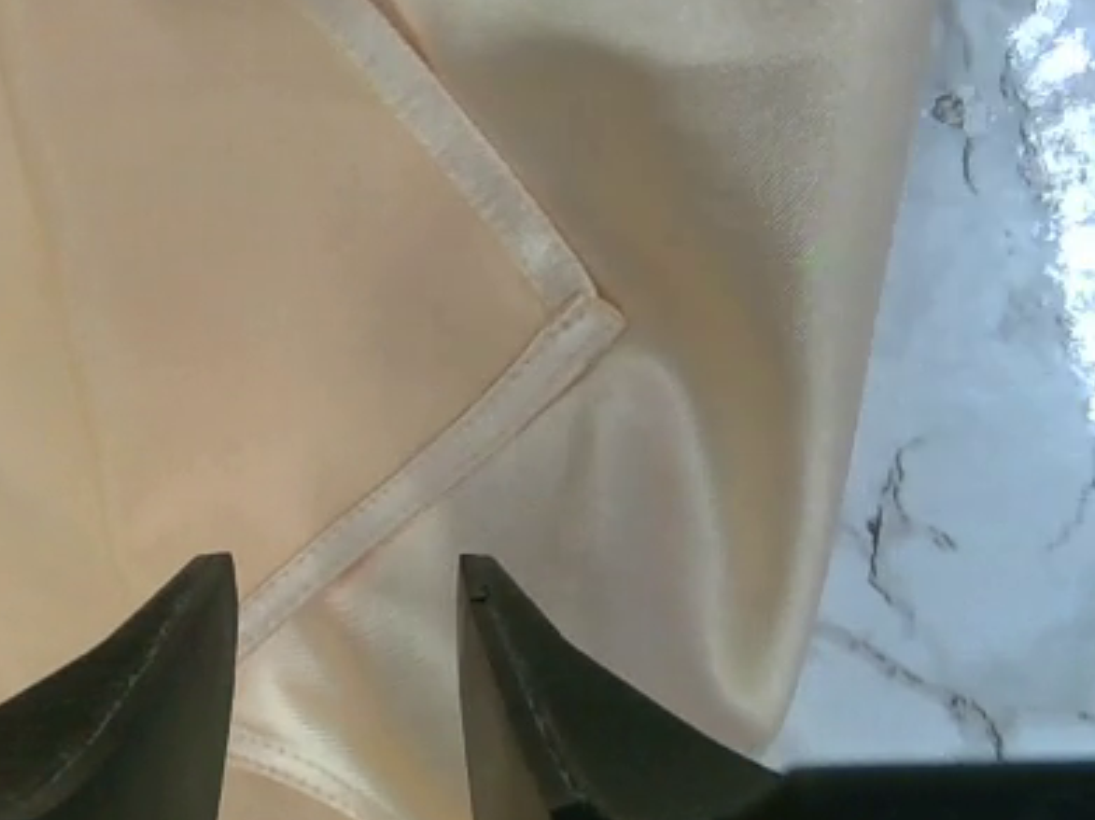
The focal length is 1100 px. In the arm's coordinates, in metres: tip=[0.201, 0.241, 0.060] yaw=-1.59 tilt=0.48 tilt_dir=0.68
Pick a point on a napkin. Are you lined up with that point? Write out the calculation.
Napkin: pixel (46, 180)
Going straight down, the gripper lands at: (440, 420)
Error right in the picture ≈ -0.070 m
Error up in the picture ≈ 0.037 m
Picture right, in the arm's axes = (cos(yaw), sin(yaw)) = (cos(-1.59), sin(-1.59)) = (-0.019, -1.000)
Picture up, in the arm's axes = (-sin(yaw), cos(yaw)) = (1.000, -0.019)
Move = error right × picture right + error up × picture up = -0.070 × (-0.019, -1.000) + 0.037 × (1.000, -0.019) = (0.038, 0.069) m
New position = tip + move = (0.201, 0.241) + (0.038, 0.069) = (0.239, 0.310) m
Length of the move = √(0.038² + 0.069²) = 0.079 m
Lined up (within 0.02 m)? 0.079 ≥ 0.02, so no
